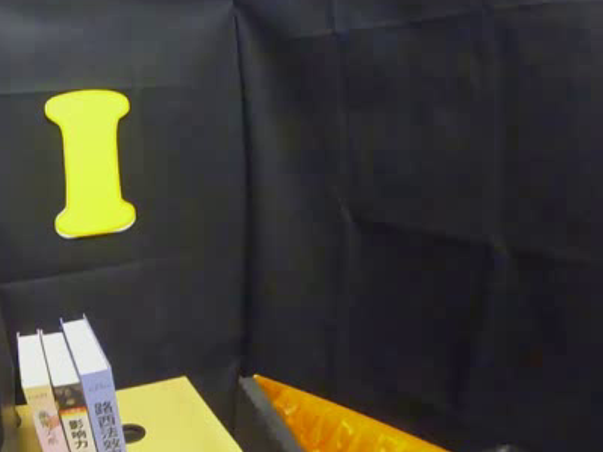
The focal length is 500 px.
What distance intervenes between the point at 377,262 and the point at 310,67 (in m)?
0.402

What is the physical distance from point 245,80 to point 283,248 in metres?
0.393

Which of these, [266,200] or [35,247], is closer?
[35,247]

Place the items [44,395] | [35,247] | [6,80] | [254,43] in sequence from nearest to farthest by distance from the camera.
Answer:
[44,395]
[6,80]
[35,247]
[254,43]

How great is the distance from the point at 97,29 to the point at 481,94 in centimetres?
66.3

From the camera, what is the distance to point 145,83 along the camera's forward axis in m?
0.822

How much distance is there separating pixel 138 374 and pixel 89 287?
10.24 inches

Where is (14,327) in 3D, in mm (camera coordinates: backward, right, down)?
(-732, -490, 222)

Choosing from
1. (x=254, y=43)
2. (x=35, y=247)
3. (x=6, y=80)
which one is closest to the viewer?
(x=6, y=80)

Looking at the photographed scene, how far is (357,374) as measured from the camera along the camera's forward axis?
905 mm

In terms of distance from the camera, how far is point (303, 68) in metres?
0.849

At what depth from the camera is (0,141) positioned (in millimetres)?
663

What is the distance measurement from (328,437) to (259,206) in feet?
2.970

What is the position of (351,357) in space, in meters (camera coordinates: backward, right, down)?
(-0.910, 0.113, 0.283)

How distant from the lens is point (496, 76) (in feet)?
2.012

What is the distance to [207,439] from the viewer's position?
26.40 inches

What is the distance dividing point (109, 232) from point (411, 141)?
555mm

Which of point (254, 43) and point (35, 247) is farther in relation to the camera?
point (254, 43)

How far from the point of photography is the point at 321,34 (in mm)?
800

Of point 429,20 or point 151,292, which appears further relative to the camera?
point 151,292

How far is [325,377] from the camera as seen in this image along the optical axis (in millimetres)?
965

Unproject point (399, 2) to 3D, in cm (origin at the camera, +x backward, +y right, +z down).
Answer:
(-67.7, 18.5, -37.5)

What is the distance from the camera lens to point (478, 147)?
665 mm
